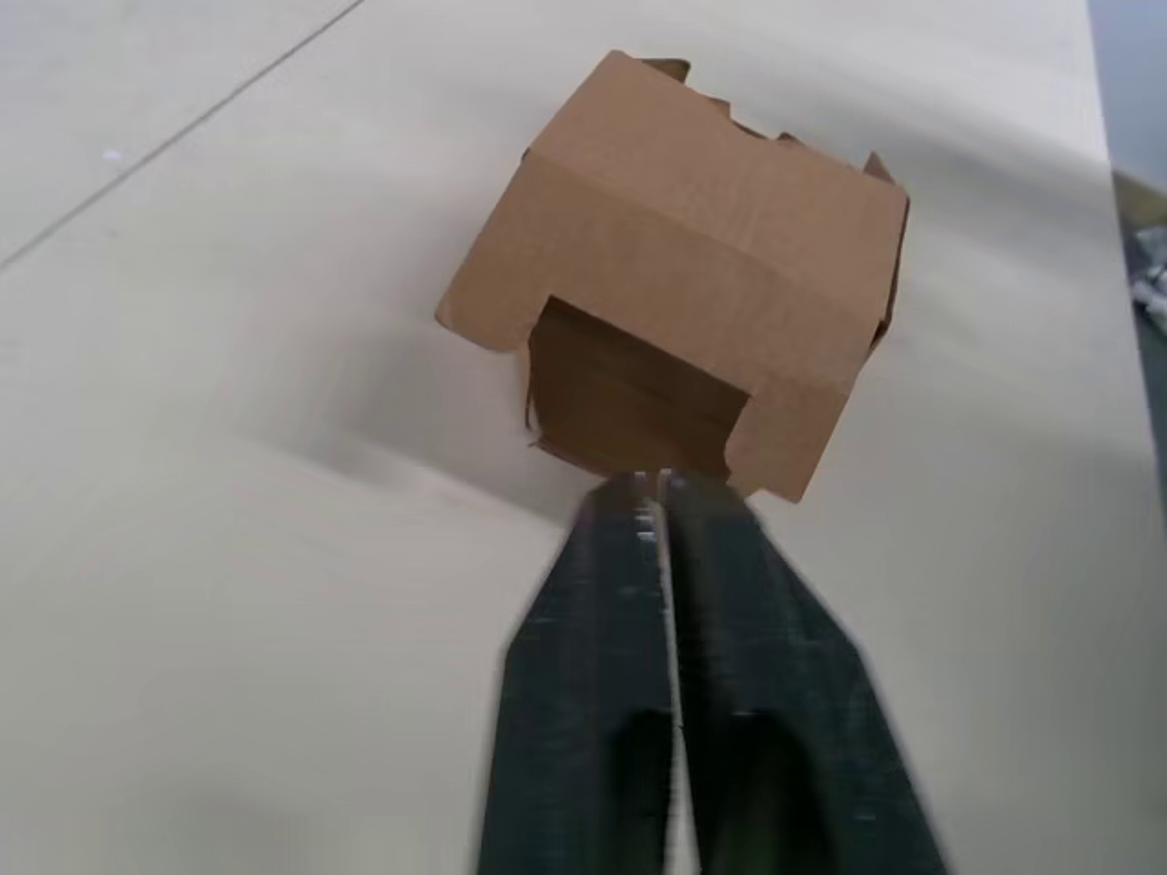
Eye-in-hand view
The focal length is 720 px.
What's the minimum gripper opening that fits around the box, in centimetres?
9.6 centimetres
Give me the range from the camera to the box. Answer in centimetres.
17.7 centimetres
